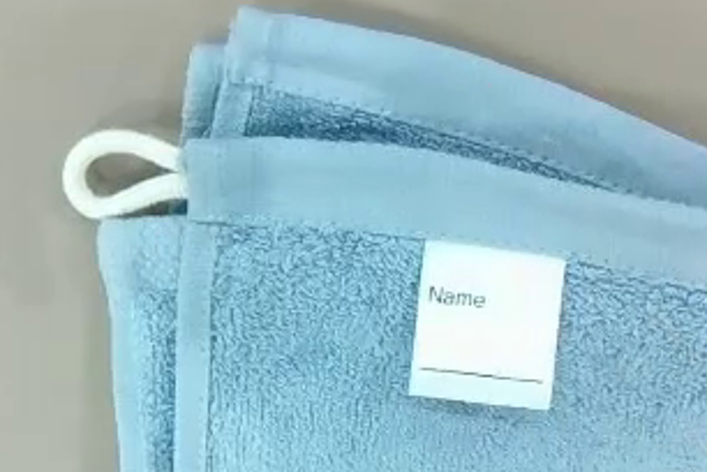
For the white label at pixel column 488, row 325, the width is 3.2 cm.
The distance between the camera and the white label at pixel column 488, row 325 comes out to 18.1 cm.
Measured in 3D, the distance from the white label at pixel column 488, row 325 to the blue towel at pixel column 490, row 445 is 2.8 cm.
